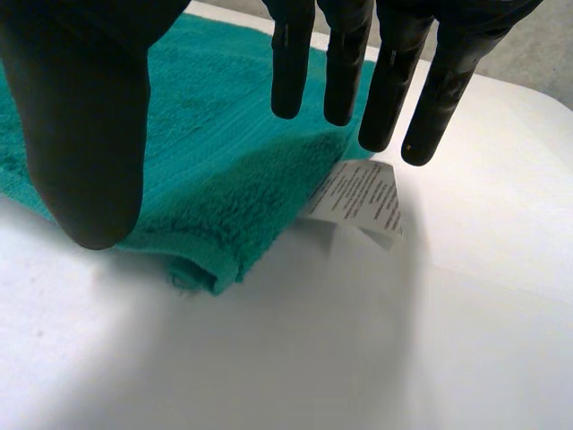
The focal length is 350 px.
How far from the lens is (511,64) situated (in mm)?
571

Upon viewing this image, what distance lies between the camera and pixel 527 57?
562mm

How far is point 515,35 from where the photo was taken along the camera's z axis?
0.549 metres

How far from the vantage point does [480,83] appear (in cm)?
52.9

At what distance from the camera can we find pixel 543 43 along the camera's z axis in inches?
21.51
